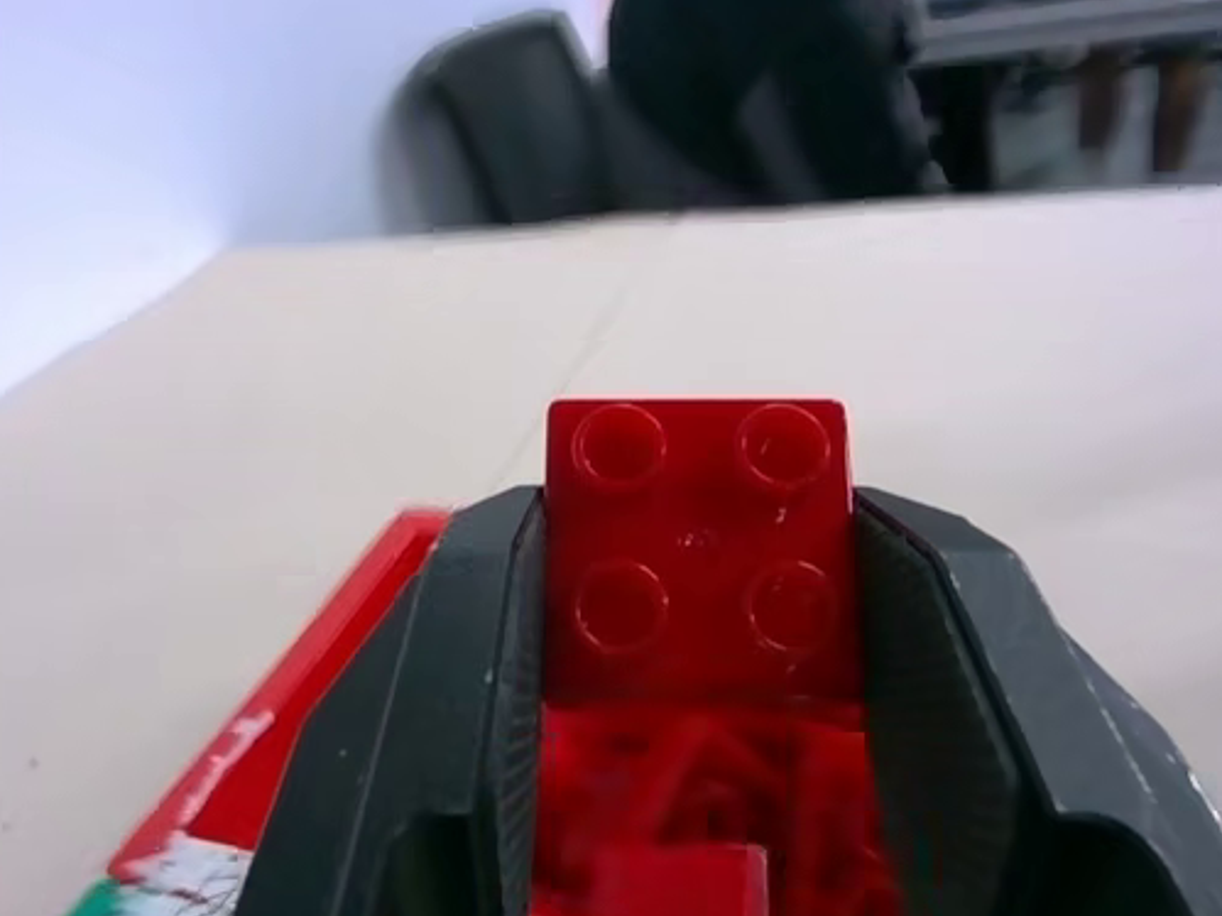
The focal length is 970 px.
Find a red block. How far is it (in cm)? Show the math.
Position in the image: (696, 513)
Opposite edges: (549, 553), (850, 553)
Span in pixels = 850 - 549 = 301 px
Real span ≈ 2.9 cm
Depth = focal length × real span / span in pixels = 970 × 2.9 / 301 = 9.3 cm
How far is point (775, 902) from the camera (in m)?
0.19
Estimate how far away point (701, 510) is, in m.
0.10
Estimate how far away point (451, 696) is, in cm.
6.5
